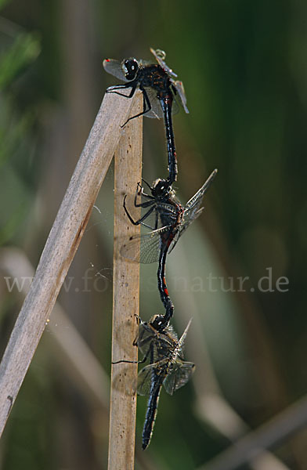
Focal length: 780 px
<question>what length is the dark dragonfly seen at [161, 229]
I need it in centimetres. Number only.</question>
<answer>3.3</answer>
